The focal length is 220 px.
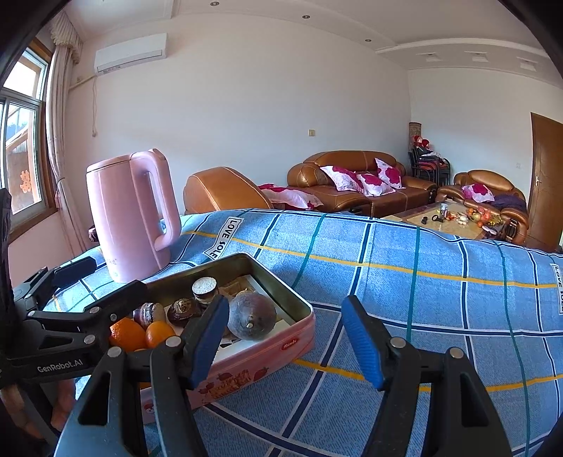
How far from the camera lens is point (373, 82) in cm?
260.7

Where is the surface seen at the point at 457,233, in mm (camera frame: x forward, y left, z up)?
(1109, -1173, 62)

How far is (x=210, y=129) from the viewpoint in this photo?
1912 millimetres

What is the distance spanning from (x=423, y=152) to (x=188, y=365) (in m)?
4.05

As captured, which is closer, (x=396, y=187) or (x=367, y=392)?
(x=367, y=392)

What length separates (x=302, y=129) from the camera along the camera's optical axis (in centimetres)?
239.1

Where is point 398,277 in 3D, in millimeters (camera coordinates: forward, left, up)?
(250, -149, -46)

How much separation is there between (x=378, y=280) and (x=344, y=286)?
4.7 centimetres

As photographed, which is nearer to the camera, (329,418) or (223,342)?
(329,418)

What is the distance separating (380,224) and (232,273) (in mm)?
227

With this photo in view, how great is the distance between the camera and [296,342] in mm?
170

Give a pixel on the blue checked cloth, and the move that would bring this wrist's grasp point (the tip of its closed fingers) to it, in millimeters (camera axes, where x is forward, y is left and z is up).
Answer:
[422,281], offset (108, -180, -15)

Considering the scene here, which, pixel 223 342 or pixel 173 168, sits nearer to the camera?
pixel 223 342

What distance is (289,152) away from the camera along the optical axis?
2.42m

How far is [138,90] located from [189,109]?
639 mm

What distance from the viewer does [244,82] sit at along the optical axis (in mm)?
1861

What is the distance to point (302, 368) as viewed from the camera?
6.79 inches

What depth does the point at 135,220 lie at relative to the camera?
0.29 metres
